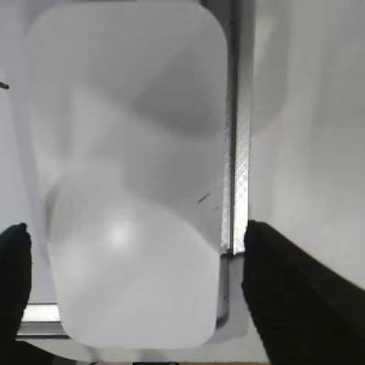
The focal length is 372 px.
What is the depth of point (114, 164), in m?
0.122
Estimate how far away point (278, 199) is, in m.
0.168
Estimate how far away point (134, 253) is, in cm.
13.2
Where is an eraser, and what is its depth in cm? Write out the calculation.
Position in the image: (130, 152)
Edges: (39, 179), (223, 172)
Span in the image = √((223 − 39)² + (179 − 172)²) = 184 px
Actual span ≈ 6.1 cm
Distance = focal length × actual span ÷ span in the image = 372 × 6.1 ÷ 184 = 12.3 cm
